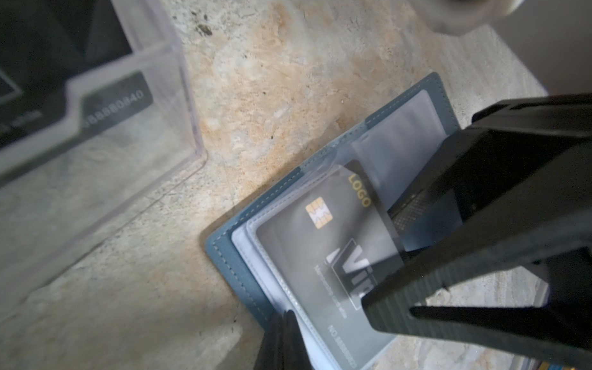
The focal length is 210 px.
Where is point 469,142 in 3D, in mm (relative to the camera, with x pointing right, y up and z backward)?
(73, 16, -97)

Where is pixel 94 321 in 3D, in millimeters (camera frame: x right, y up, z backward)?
(-68, -43, -64)

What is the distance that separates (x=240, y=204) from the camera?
0.096 m

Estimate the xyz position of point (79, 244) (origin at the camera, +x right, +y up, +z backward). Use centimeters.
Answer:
(-7.2, -1.8, -6.5)

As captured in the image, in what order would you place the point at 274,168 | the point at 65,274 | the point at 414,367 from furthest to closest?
the point at 414,367
the point at 274,168
the point at 65,274

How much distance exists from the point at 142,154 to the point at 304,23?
0.367 feet

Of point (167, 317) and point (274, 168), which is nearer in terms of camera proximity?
point (167, 317)

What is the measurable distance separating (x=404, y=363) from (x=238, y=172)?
0.502 feet

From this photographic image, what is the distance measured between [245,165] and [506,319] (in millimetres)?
113

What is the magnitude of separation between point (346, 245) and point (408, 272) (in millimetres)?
26

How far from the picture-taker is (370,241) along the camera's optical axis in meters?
0.098

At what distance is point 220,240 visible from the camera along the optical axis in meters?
0.084

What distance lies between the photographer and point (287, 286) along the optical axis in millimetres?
89

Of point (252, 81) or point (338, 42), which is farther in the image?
point (338, 42)

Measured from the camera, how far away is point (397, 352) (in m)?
0.133

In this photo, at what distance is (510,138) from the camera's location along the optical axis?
0.087m

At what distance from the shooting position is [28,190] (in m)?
0.060

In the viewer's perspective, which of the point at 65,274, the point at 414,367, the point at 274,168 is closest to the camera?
the point at 65,274

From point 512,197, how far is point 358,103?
0.097m

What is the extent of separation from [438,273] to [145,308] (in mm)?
102

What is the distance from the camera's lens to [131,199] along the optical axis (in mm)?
74

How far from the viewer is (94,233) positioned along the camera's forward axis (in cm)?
6.7
